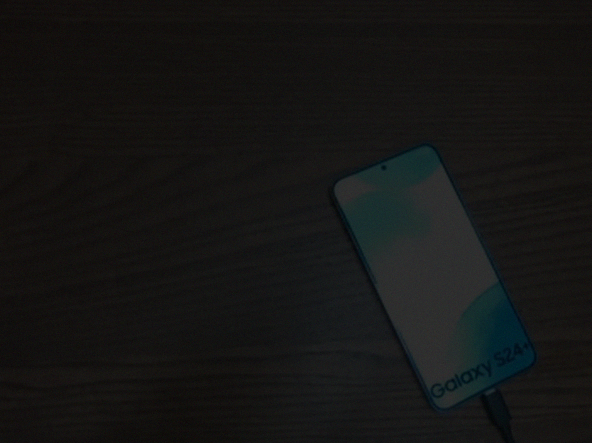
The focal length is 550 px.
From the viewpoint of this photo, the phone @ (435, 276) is 34 centimeters away.
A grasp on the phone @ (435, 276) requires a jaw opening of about 7 centimeters.
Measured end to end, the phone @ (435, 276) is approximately 16 centimeters.
